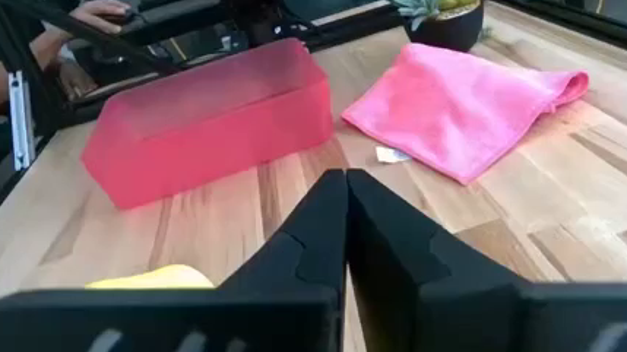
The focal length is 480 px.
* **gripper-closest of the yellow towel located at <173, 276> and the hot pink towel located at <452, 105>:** the yellow towel
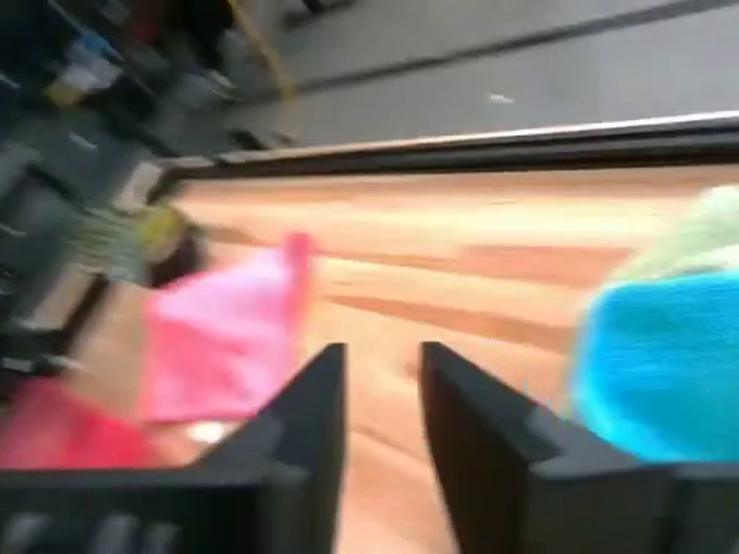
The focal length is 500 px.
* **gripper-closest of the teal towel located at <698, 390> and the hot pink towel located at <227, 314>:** the teal towel
